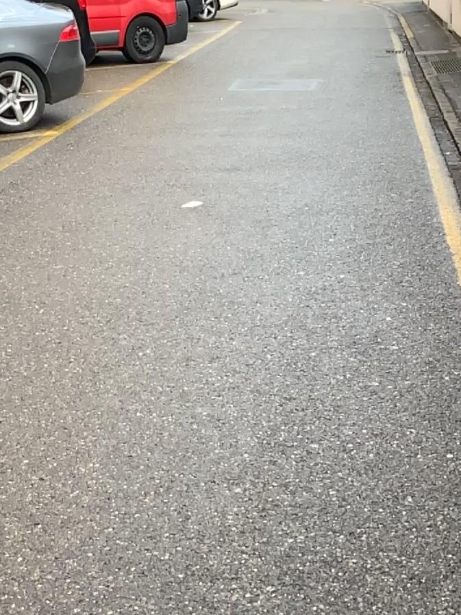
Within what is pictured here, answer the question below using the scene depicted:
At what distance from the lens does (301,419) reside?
12.4 feet

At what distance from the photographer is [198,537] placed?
3022 mm

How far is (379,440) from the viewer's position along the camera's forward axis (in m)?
3.60

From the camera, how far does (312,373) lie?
4.17 metres

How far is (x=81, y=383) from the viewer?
13.6 ft

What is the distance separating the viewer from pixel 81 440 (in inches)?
144
